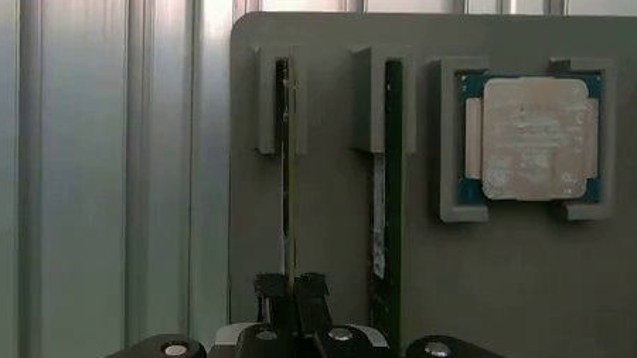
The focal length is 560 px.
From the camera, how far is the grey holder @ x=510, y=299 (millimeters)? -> roughly 209 mm
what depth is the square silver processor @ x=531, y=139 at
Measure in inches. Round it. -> roughly 8 in
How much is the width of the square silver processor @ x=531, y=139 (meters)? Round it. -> roughly 0.04 m
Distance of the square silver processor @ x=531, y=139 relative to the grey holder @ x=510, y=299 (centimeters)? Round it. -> roughly 6 cm
